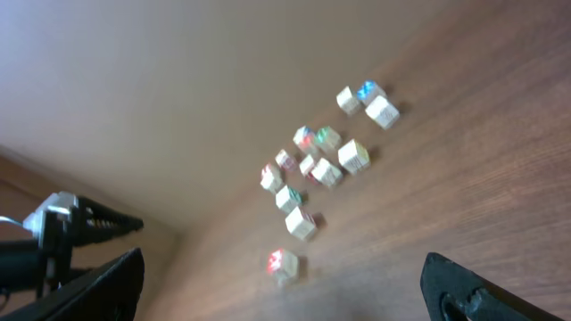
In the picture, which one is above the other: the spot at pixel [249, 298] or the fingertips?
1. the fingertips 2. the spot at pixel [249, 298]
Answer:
1
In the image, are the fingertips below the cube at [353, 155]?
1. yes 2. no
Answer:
1
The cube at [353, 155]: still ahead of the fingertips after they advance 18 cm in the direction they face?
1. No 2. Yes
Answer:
2
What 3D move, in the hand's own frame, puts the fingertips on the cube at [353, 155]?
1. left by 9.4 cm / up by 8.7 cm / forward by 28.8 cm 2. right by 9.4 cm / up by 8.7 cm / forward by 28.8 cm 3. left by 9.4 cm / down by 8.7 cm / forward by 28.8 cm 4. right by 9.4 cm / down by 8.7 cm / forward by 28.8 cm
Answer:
4
